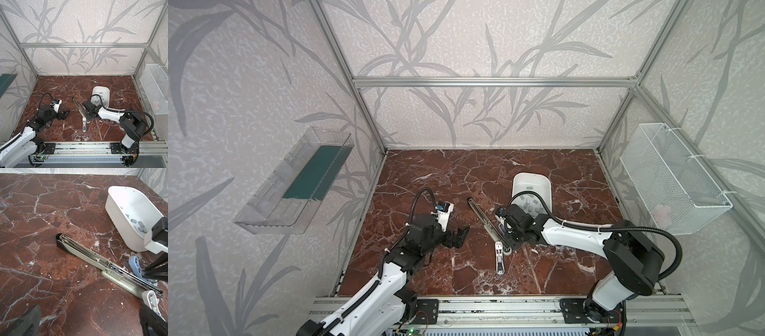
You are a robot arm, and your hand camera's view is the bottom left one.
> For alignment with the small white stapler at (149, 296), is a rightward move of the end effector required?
yes
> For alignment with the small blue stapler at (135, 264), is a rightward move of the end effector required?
yes
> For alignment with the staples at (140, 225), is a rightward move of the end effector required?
yes
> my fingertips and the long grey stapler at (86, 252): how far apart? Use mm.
about 157 millimetres
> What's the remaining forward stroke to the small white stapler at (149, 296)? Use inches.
about 3.5 inches
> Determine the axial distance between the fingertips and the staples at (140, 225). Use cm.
about 33.2 centimetres
